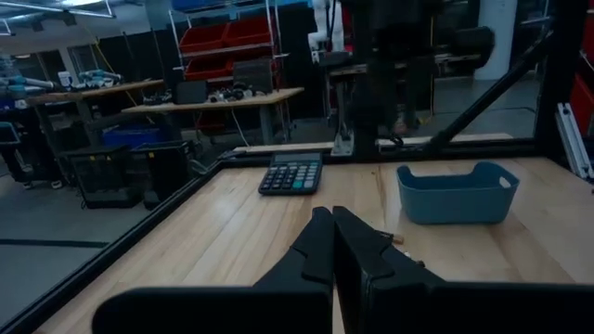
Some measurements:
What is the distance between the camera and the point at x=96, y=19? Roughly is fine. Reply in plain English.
About 4.0 m from the camera.
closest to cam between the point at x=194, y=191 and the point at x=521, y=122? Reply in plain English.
Looks like the point at x=194, y=191.
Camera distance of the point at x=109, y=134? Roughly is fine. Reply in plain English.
Roughly 3.2 m from the viewpoint.
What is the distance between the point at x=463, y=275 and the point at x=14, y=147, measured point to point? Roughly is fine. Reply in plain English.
Roughly 4.6 m in a straight line.
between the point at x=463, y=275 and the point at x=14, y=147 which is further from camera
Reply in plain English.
It would be the point at x=14, y=147.
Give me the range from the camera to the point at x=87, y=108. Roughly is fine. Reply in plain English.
Roughly 3.2 m from the viewpoint.
